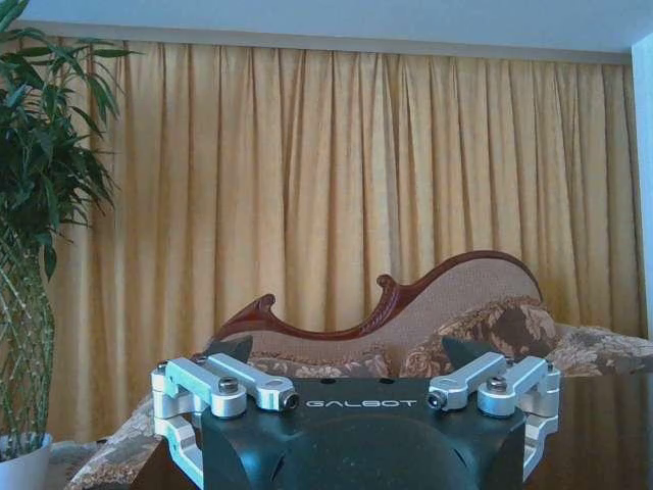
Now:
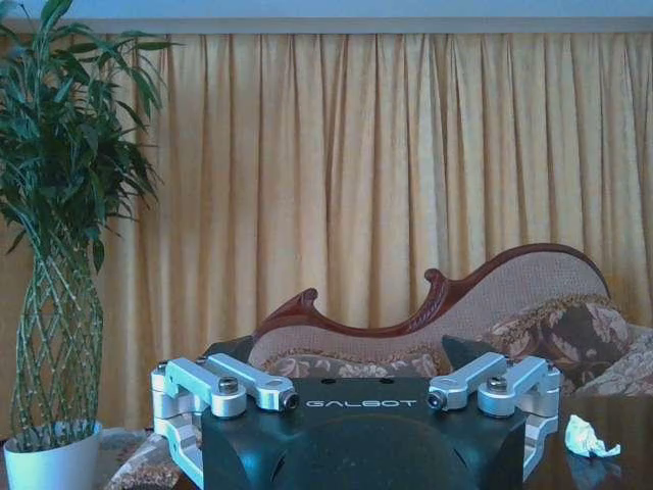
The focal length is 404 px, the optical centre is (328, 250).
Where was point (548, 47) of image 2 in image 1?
[489, 71]
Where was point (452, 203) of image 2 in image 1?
[403, 213]
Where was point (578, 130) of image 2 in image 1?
[515, 147]
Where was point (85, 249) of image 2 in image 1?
[36, 256]
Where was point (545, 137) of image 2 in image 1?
[487, 153]
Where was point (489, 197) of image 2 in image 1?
[437, 207]
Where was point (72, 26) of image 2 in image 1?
[26, 30]
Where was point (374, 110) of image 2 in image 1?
[331, 123]
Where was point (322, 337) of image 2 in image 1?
[280, 341]
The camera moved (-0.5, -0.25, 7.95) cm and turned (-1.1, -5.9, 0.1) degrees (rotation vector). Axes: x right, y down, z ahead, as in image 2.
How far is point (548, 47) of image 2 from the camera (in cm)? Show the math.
Match in image 1: (489, 71)
Lens distortion: small
Without the rotation = (489, 71) rotated by (1.1, 5.9, -0.1) degrees = (541, 52)
Shift in x = 541 - 548 = -7 px, too small to triangulate
Estimated depth ≈ 242.4 cm
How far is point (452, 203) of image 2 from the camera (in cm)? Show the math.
Match in image 1: (403, 213)
Lens distortion: small
Without the rotation = (403, 213) rotated by (1.1, 5.9, -0.1) degrees = (447, 204)
Shift in x = 447 - 452 = -5 px, too small to triangulate
Estimated depth ≈ 239.1 cm
